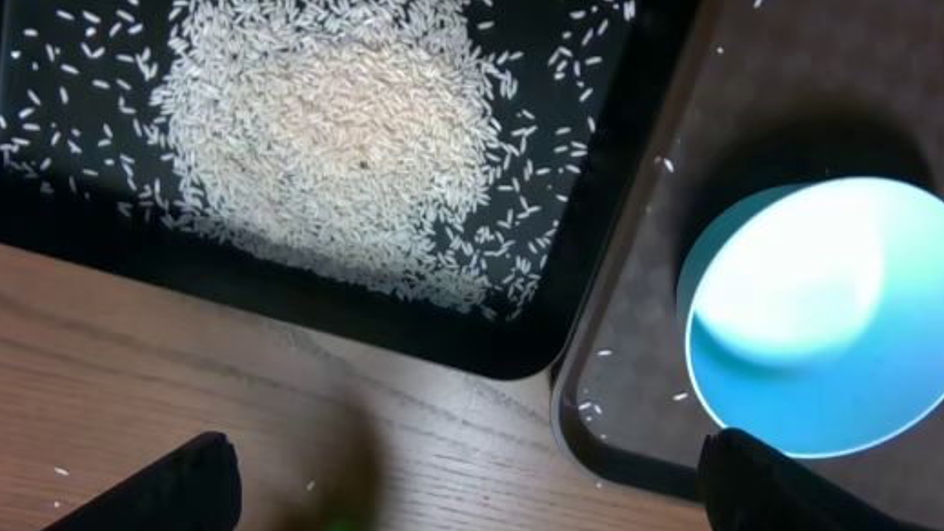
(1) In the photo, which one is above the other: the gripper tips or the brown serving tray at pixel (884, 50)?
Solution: The brown serving tray at pixel (884, 50).
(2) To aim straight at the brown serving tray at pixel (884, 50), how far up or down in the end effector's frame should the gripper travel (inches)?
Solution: Up 1.6 inches.
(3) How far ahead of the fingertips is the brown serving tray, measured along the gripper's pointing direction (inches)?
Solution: 7.5 inches.
